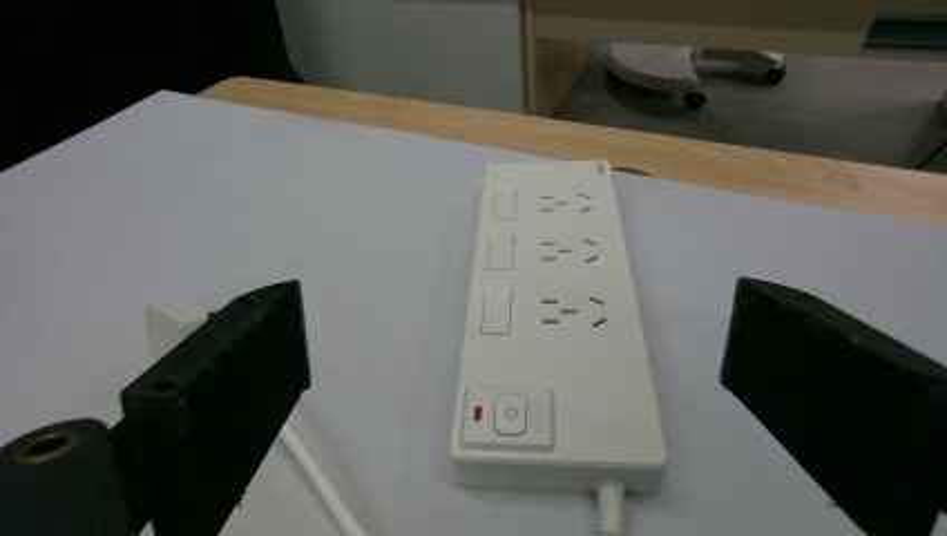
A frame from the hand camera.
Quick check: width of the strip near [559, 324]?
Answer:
Approximately 0.083 metres.
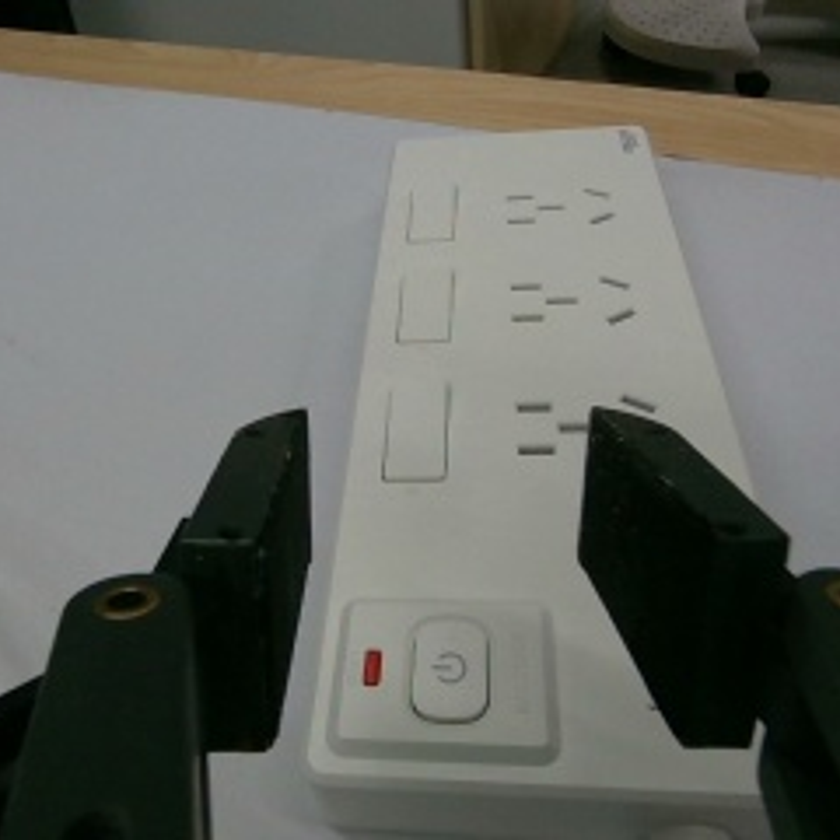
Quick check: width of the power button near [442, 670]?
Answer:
Approximately 0.013 metres.
